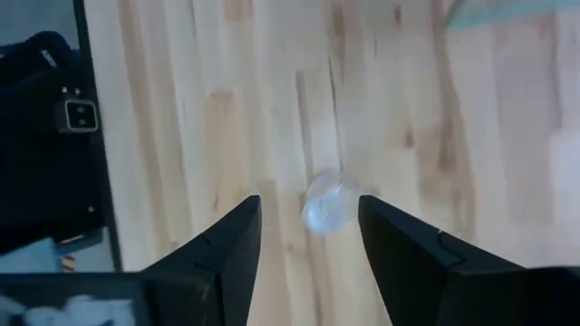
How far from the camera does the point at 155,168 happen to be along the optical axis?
0.439 metres

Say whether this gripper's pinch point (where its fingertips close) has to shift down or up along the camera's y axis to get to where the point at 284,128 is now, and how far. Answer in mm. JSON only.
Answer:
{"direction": "up", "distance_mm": 61}

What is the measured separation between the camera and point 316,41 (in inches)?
14.24

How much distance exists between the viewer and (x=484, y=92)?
1.045 feet

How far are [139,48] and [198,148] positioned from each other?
17.4 centimetres

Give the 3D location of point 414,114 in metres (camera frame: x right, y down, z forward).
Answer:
(0.146, -0.054, 0.339)

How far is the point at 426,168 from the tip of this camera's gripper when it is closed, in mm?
276

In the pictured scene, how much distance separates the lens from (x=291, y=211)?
388 mm

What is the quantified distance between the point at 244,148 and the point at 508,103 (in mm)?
312

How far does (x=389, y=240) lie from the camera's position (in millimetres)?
83

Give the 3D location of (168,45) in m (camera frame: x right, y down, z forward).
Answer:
(-0.170, -0.164, 0.417)

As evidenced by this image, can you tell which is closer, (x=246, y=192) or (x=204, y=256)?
(x=204, y=256)

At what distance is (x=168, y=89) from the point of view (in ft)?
1.384

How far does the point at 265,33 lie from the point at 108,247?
414 mm

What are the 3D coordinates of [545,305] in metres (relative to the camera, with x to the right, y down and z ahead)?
(0.035, 0.020, 0.040)

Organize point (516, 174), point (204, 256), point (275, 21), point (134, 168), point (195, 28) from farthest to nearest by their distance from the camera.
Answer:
1. point (134, 168)
2. point (195, 28)
3. point (275, 21)
4. point (516, 174)
5. point (204, 256)

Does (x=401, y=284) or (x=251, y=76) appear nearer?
(x=401, y=284)

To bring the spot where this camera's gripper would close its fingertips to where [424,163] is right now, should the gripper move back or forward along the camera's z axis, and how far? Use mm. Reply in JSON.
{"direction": "forward", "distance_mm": 232}

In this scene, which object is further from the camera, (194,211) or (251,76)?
(194,211)

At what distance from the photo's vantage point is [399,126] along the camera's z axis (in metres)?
0.345

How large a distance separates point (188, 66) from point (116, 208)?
9.95 inches

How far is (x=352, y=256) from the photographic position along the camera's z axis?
37.2 cm

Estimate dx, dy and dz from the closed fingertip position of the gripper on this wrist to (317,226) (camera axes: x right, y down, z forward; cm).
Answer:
(1.9, 4.7, 18.5)

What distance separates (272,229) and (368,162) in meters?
0.154

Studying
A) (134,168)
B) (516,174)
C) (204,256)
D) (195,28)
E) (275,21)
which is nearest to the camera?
(204,256)

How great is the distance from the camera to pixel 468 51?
31.9 cm

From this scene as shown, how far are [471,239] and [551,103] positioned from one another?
16.5cm
